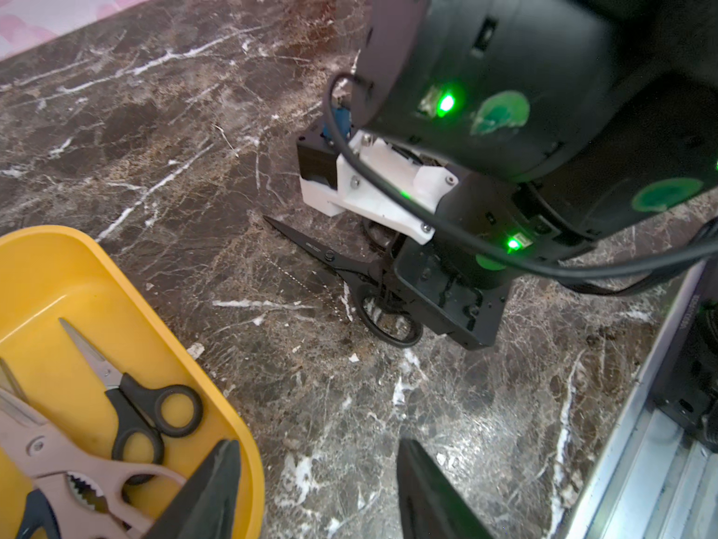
Which direction along each gripper axis, and how far, to get the fingertips on the storage box near column 89, row 243? In centimeters, please.
15.4 cm left; 1.3 cm up; 13.5 cm forward
